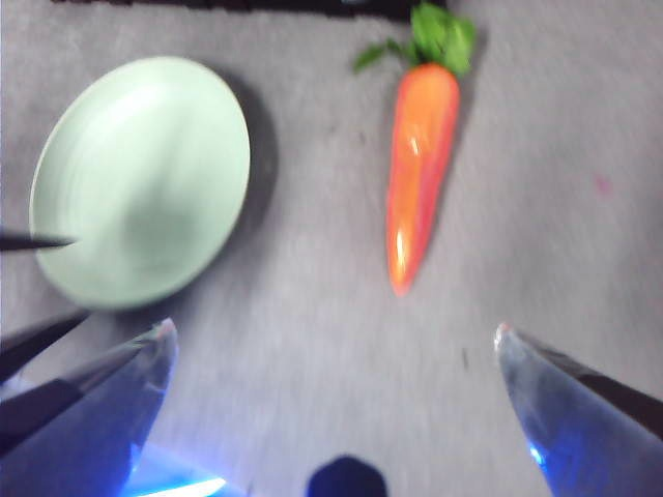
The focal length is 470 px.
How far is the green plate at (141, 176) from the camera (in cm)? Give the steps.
Actual size ≈ 20.4 cm
Edge pixels: (64, 292), (216, 75)
Size in pixels = √((216 - 64)² + (292 - 75)²) = 265 px
Distance = focal length · actual size / size in pixels = 470 · 20.4 / 265 = 36.2 cm
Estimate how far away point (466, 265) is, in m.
0.300
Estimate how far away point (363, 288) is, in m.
0.315
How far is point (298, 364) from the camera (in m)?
0.316
